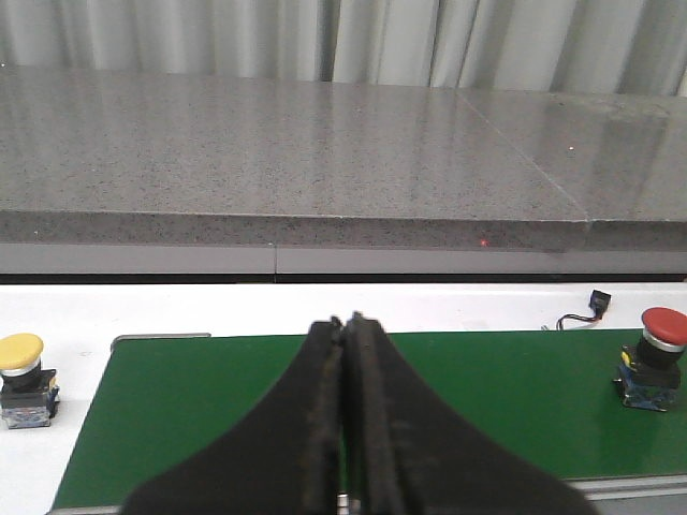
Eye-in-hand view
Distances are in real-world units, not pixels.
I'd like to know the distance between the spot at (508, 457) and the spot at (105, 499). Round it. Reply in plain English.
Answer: Approximately 33 centimetres.
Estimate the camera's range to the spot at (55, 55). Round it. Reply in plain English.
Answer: I'd say 110 centimetres.
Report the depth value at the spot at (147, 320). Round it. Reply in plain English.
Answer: Estimated at 57 centimetres.
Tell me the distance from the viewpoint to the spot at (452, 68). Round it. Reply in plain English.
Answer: It's roughly 118 centimetres from the lens.
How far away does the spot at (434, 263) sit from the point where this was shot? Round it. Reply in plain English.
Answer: It's 65 centimetres away.
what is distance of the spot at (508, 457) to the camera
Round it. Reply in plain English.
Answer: It's roughly 6 centimetres from the lens.
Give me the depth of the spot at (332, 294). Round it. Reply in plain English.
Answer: I'd say 63 centimetres.
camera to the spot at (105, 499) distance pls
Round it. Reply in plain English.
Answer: It's 32 centimetres away.
